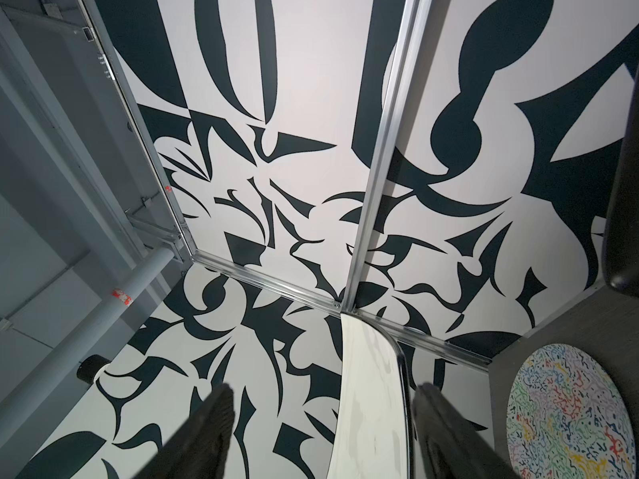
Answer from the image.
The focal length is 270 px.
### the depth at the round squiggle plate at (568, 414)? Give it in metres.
About 0.412 metres

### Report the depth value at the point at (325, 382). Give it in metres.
About 0.697 metres

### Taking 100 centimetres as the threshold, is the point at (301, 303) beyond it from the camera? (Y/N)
N

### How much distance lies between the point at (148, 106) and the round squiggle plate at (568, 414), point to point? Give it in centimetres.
About 92.8 centimetres

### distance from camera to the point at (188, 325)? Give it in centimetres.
About 77.3 centimetres

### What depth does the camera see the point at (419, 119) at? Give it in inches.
About 16.2 inches

